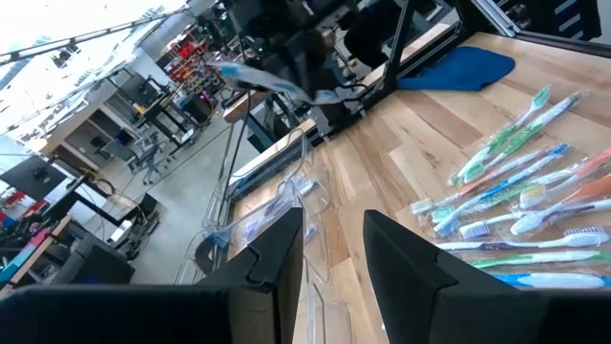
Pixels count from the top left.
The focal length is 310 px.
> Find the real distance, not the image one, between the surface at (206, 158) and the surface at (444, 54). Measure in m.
approximately 4.35 meters
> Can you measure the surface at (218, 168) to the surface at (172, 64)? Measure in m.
approximately 2.53 meters
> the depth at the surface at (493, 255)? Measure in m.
approximately 0.33 meters
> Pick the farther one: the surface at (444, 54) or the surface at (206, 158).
the surface at (206, 158)
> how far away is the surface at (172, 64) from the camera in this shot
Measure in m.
approximately 5.32 meters
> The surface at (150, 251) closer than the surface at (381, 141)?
no
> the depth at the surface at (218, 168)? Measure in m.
approximately 4.03 meters
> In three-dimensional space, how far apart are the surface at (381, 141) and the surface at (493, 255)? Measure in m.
approximately 0.34 meters
